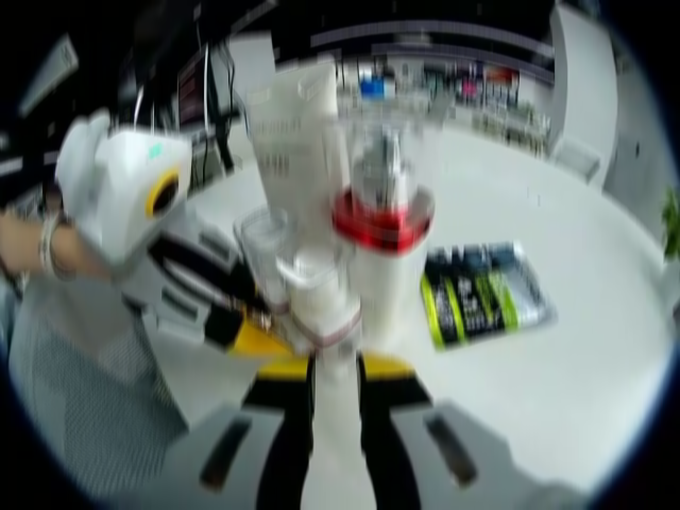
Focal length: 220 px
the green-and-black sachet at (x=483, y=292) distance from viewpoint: 7.4 inches
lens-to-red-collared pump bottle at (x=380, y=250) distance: 3.2 inches
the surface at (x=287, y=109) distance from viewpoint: 3.1 inches
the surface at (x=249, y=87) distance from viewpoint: 3.2 inches
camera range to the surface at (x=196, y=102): 16.3 inches
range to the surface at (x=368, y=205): 3.2 inches
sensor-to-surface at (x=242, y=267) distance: 6.1 inches
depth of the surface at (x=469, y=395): 4.9 inches
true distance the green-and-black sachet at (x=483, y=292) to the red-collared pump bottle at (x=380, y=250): 6.7 inches
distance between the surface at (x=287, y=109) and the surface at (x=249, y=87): 1.3 inches
